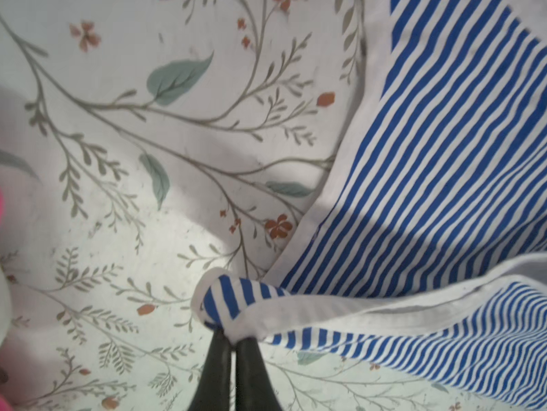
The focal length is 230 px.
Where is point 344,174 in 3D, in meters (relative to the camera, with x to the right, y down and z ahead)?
(0.039, -0.017, 0.139)

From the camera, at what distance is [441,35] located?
0.13m

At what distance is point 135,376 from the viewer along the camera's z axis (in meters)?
0.14

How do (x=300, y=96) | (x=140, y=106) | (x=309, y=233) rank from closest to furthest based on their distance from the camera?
(x=140, y=106)
(x=300, y=96)
(x=309, y=233)

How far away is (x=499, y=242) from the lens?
0.18 metres

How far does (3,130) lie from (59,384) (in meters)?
0.15

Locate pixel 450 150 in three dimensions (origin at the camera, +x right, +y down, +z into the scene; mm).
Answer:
(101, -30, 152)

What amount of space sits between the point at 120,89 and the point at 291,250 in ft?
0.39

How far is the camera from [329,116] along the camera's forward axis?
0.13 metres

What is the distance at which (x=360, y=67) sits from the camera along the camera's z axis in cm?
12.3

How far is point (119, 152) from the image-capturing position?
101 millimetres

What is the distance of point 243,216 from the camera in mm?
131

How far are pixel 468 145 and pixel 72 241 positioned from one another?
0.23 m

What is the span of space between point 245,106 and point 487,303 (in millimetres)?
221

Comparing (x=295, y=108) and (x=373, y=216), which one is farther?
(x=373, y=216)

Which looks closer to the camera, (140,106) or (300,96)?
(140,106)

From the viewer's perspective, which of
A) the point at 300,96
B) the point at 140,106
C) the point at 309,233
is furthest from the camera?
the point at 309,233

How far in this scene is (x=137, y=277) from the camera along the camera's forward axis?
4.85 inches

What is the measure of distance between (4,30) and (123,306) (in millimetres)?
134

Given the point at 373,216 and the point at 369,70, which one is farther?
the point at 373,216

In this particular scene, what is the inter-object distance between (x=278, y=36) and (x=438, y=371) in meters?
0.27

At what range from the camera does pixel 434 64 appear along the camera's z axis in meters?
0.13

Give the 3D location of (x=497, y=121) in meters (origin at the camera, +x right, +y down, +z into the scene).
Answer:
(0.126, -0.045, 0.155)
